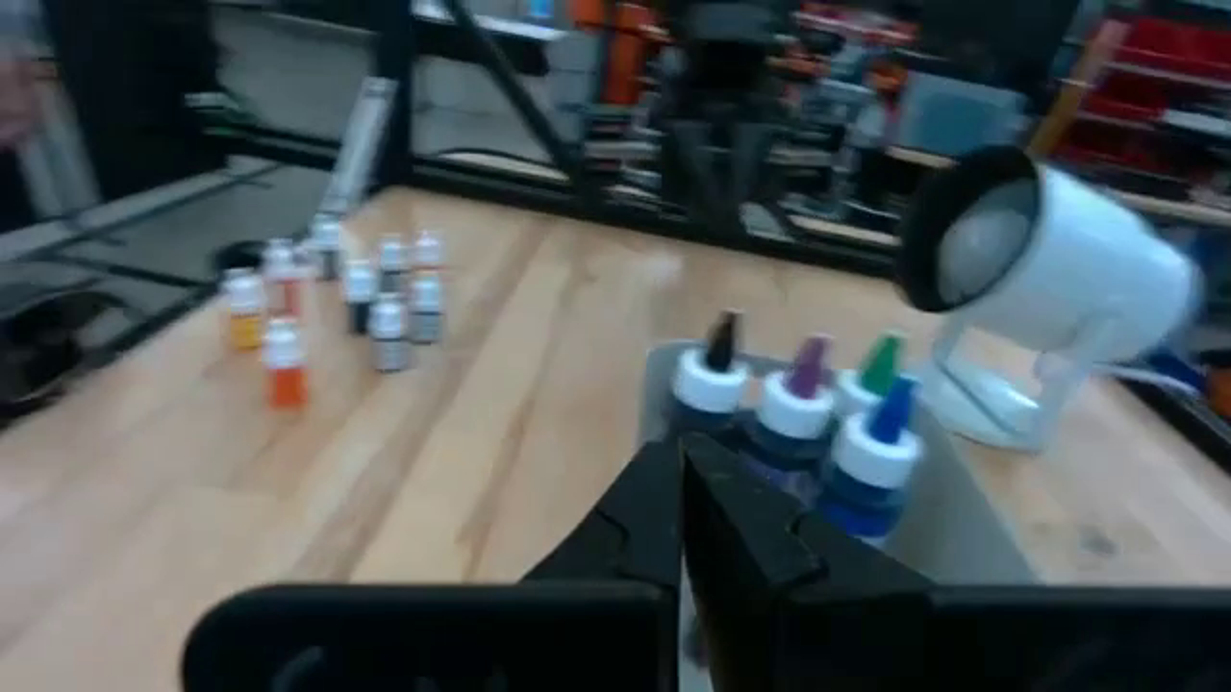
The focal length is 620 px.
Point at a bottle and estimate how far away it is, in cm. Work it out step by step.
Position in the image: (878, 448)
Edge pixels: (836, 442), (912, 468)
Size in pixels = sqrt((912 - 836)^2 + (468 - 442)^2) = 80 px
True size: about 2.8 cm
Depth = focal length * true size / size in pixels = 620 * 2.8 / 80 = 21.7 cm
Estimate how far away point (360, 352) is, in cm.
39.4
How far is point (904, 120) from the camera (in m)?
2.079
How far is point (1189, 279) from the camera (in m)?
0.392
